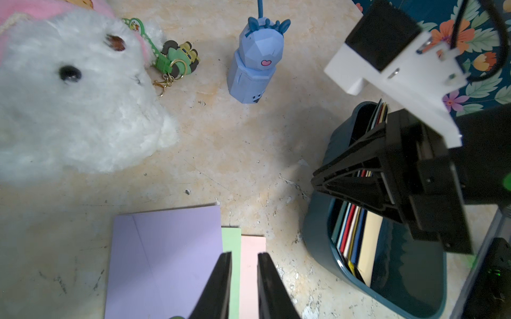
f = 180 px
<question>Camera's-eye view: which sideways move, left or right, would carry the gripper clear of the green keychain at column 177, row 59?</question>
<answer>right</answer>
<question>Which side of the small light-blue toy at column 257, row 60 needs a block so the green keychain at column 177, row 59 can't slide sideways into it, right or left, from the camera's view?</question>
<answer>left</answer>
